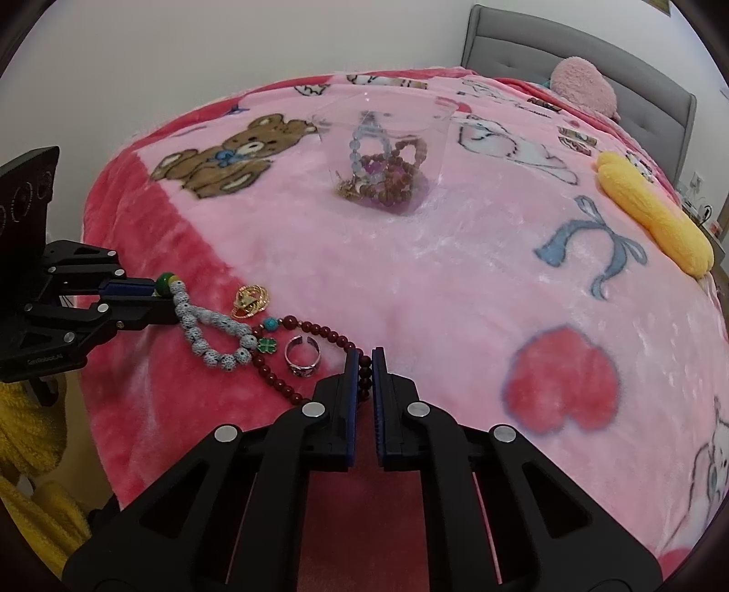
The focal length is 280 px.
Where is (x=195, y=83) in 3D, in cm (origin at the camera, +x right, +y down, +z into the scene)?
(-52.6, -64.5, 58.5)

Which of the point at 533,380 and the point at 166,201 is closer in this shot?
the point at 533,380

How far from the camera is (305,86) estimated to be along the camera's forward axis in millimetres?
503

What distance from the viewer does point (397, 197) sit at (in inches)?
8.15

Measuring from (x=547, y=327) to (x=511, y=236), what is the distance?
8.8 cm

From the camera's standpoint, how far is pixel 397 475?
93 mm

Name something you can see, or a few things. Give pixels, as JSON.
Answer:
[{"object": "dark red bead bracelet", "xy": [319, 330]}]

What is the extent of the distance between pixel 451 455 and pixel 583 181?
45.0 cm

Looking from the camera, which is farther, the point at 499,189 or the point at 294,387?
the point at 499,189

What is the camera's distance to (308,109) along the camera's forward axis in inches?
16.42

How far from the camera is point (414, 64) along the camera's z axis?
1126mm

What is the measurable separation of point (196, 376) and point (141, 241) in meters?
0.167

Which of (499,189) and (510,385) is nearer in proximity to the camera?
(510,385)

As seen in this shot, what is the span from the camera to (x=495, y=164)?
0.289 m

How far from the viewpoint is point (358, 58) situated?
919 mm

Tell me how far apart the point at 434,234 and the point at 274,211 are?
122 millimetres

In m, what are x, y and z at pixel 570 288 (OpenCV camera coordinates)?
(0.153, 0.000, 0.165)

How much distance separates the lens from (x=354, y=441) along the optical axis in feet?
0.236
